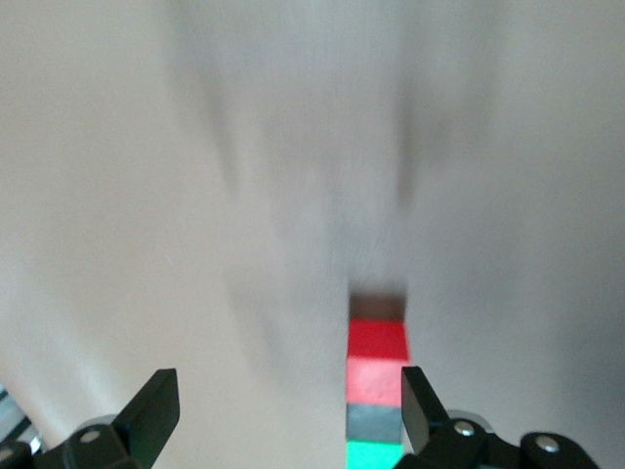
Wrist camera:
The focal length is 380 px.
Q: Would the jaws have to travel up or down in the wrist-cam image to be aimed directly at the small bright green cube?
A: Down
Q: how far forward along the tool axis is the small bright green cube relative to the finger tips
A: About 4.1 centimetres
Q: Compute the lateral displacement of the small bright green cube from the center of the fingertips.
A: Right: 4.0 centimetres
